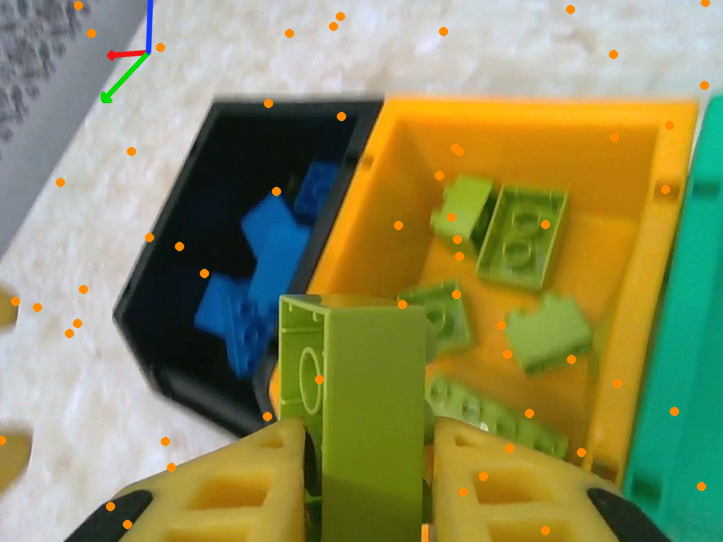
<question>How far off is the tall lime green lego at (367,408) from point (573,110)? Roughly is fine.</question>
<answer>Around 15 cm.</answer>
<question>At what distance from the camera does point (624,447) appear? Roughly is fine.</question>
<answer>Around 12 cm.</answer>
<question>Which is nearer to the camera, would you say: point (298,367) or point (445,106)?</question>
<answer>Point (298,367).</answer>
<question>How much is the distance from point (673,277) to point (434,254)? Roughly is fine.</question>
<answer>Around 13 cm.</answer>
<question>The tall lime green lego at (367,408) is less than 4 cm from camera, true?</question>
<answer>No.</answer>
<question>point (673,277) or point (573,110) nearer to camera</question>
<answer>Point (673,277).</answer>
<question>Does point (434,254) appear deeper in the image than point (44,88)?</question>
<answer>No.</answer>
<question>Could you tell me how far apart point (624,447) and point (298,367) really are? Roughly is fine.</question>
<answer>Around 9 cm.</answer>
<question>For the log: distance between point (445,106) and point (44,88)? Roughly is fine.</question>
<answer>Around 55 cm.</answer>
